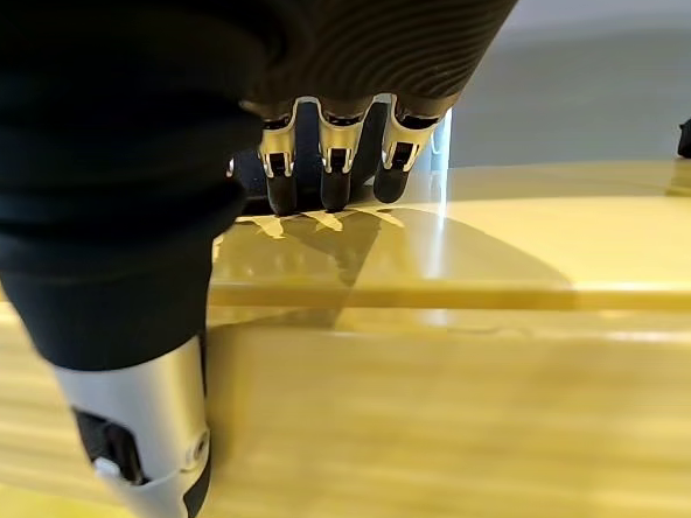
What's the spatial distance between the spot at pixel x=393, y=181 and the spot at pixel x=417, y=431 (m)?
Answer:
Around 0.110 metres
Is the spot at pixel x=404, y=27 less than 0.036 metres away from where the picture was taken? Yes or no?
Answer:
No
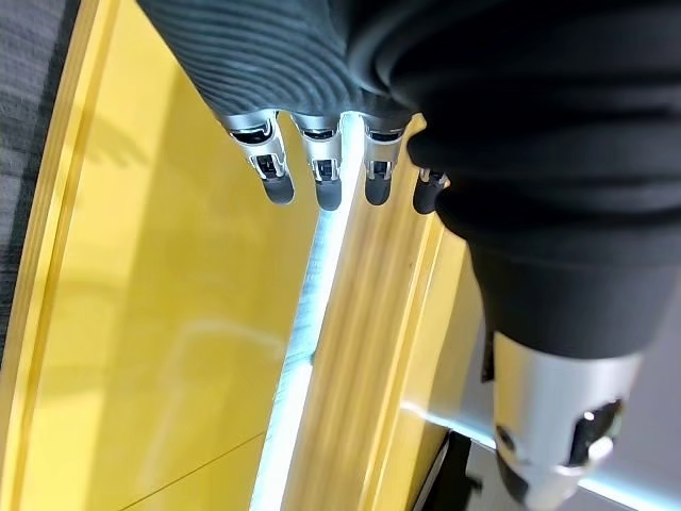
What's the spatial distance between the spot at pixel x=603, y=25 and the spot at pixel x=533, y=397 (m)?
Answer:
Around 0.059 metres
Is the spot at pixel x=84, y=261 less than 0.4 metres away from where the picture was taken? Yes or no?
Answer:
Yes
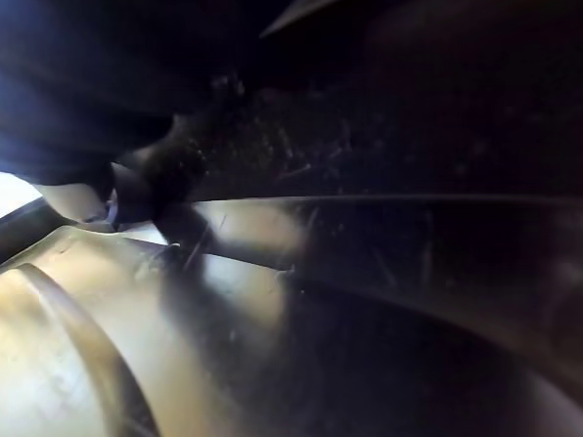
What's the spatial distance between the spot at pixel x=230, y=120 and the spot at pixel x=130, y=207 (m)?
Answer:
Around 0.082 metres
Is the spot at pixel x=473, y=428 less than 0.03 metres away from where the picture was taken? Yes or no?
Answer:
No
